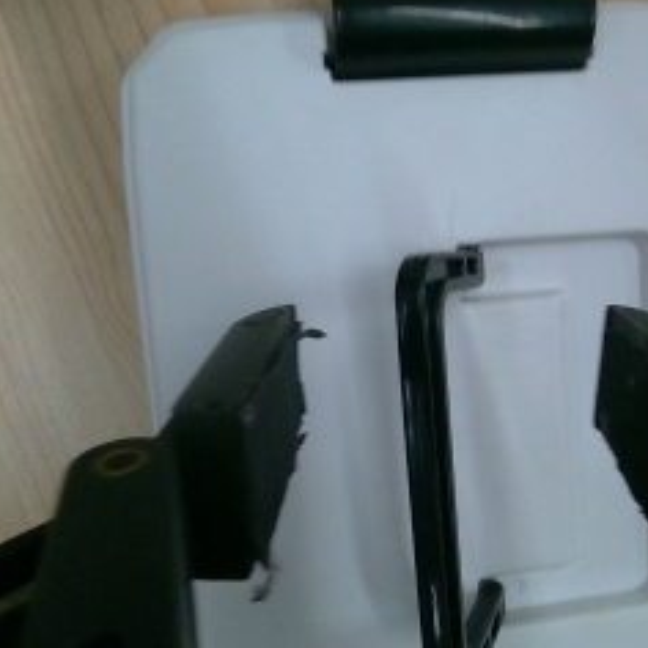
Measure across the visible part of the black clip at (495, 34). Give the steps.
Actual size ≈ 6.7 cm
Endpoints: (328, 34), (594, 34)
Size in pixels = 594 - 328 = 266 px
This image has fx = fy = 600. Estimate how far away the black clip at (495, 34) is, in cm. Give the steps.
Distance from the camera = focal length · actual size / size in pixels = 600 · 6.7 / 266 = 15.1 cm
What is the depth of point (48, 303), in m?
0.175
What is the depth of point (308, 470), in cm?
16.0
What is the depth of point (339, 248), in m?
0.155
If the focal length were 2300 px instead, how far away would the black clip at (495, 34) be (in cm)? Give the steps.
Distance from the camera = focal length · actual size / size in pixels = 2300 · 6.7 / 266 = 57.9 cm
